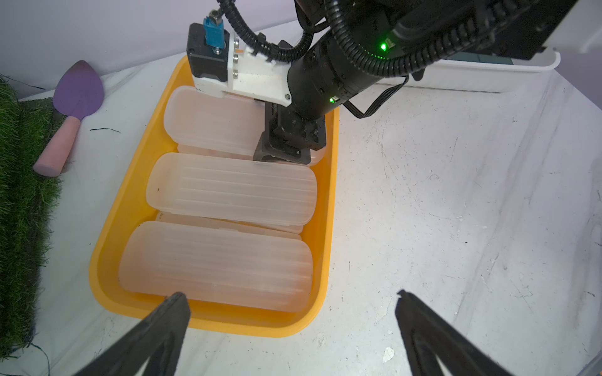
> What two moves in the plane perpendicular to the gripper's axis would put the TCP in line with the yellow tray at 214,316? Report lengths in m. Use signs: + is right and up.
[-0.082, -0.116]
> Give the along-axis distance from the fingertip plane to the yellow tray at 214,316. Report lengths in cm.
7.0
